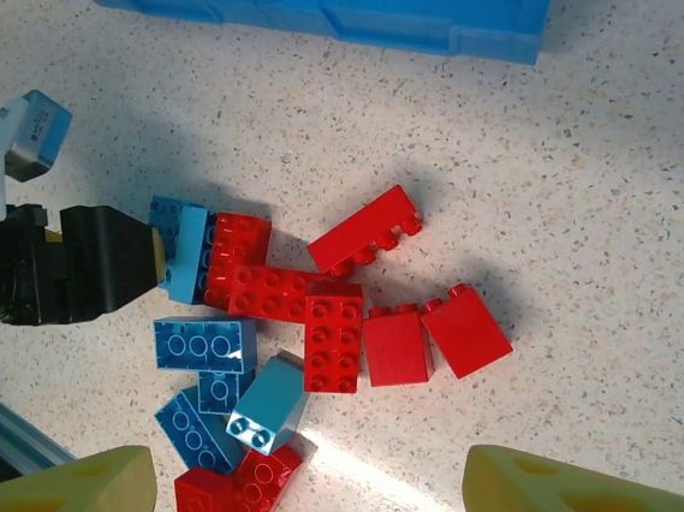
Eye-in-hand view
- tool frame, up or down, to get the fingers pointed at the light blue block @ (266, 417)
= down
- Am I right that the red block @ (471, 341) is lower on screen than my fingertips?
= nope
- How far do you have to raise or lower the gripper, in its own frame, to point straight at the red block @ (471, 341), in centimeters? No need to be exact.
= down by 6
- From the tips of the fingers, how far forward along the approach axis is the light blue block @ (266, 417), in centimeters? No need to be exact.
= 15
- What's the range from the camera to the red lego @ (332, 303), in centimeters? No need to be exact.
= 26
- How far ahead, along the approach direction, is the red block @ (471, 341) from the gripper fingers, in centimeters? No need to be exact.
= 14
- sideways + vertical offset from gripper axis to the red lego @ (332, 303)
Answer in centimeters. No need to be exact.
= right by 1, down by 5
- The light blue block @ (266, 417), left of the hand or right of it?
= left
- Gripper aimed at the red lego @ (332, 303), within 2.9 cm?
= nope
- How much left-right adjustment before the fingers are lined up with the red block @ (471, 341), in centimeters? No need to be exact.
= right by 9
